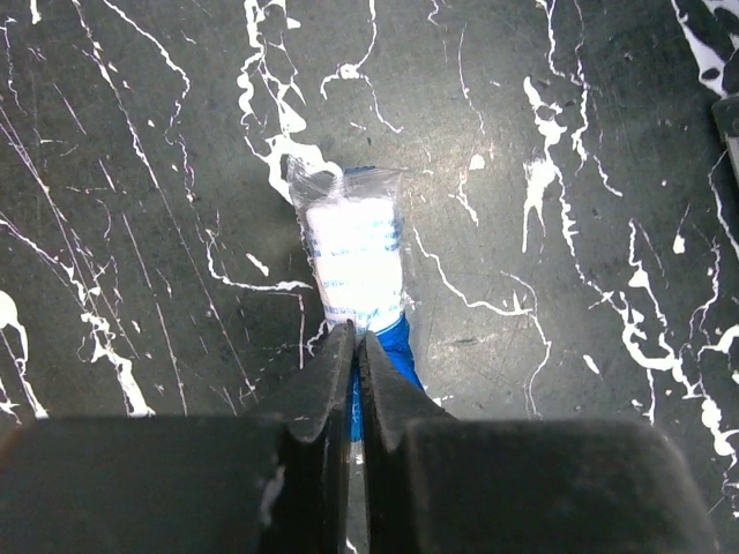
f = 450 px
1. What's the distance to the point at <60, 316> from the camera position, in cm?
From the viewpoint of this photo, the point at <60, 316> is 16.8 centimetres away.
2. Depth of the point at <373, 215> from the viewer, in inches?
From where the picture was taken, the point at <373, 215> is about 5.5 inches away.
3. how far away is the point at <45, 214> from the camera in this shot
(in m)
The point at <45, 214> has a depth from the camera of 0.163 metres.
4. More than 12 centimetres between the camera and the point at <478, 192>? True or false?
true
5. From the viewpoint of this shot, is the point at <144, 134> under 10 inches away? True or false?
true
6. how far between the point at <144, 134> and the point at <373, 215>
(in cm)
A straight line from the point at <144, 134> to the point at <373, 215> would be 9.0 centimetres long.
